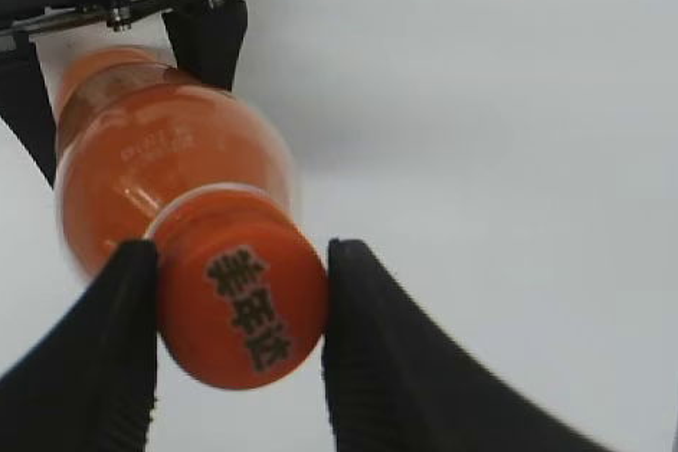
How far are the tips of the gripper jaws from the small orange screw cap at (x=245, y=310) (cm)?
1.6 centimeters
